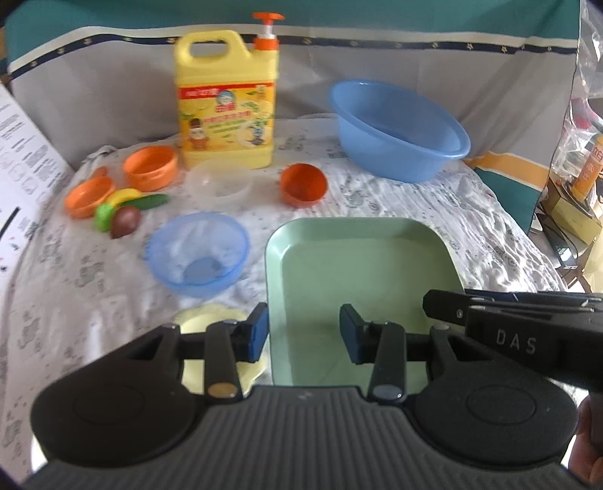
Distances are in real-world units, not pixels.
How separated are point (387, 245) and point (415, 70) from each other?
514mm

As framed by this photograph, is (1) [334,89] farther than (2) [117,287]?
Yes

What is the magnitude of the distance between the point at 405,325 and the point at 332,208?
25.3 cm

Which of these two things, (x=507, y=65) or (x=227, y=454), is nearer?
(x=227, y=454)

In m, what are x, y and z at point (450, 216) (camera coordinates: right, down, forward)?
(0.237, -0.042, 0.410)

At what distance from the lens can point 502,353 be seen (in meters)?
0.086

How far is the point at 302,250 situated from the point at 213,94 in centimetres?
28.9

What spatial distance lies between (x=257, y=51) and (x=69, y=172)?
20.40 inches

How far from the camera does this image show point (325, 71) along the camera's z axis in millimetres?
508

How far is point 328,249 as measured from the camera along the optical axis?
0.196 meters

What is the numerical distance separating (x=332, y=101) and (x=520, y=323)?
0.436 meters

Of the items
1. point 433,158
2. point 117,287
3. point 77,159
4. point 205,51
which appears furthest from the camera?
point 77,159

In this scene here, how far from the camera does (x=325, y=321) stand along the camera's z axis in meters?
0.167

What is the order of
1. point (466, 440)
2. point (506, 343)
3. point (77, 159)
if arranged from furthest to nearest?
point (77, 159) → point (506, 343) → point (466, 440)

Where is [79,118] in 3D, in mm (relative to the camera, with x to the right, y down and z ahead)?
(-492, -270, 420)

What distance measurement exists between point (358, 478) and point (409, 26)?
633 mm

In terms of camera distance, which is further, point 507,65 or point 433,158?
point 507,65

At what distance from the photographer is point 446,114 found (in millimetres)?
491

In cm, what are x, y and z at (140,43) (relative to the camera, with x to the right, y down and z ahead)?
(-31.8, -38.4, 37.0)

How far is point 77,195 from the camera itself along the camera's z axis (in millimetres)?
351

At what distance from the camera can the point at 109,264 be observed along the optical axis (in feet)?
0.943

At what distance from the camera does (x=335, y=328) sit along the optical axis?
165 mm

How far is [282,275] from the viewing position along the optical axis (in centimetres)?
18.1
